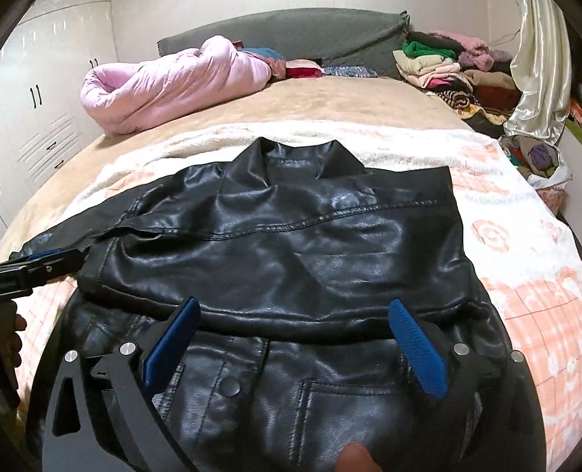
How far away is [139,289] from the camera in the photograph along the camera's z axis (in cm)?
18.4

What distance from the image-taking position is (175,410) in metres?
0.121

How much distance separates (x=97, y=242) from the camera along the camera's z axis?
0.214 meters

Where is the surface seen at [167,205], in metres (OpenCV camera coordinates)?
(-0.174, -0.043, 0.294)

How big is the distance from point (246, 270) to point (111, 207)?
0.288 meters

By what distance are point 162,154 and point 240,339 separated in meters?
0.441

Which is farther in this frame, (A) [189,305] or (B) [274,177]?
(B) [274,177]

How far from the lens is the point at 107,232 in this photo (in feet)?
0.704

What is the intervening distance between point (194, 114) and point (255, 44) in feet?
3.885

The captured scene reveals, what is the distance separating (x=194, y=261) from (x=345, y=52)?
73.69 inches

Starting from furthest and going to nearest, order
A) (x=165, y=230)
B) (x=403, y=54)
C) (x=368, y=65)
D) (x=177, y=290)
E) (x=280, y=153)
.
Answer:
(x=368, y=65) → (x=403, y=54) → (x=280, y=153) → (x=165, y=230) → (x=177, y=290)

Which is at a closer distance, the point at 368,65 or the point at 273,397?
the point at 273,397

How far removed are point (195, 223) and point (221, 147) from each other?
0.267 metres

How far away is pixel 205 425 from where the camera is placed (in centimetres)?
11.5

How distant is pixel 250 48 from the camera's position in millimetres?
1025

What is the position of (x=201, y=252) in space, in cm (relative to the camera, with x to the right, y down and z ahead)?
(-9.4, 1.7, 23.0)

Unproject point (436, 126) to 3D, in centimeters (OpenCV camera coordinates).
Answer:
(42.0, -31.6, 52.3)

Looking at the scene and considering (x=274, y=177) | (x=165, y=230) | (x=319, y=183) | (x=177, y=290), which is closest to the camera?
(x=177, y=290)

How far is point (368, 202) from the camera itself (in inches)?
8.81

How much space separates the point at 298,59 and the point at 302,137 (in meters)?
1.524

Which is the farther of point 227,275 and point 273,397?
point 227,275

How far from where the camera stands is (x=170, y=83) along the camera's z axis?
68.1 centimetres

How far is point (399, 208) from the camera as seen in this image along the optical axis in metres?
0.212
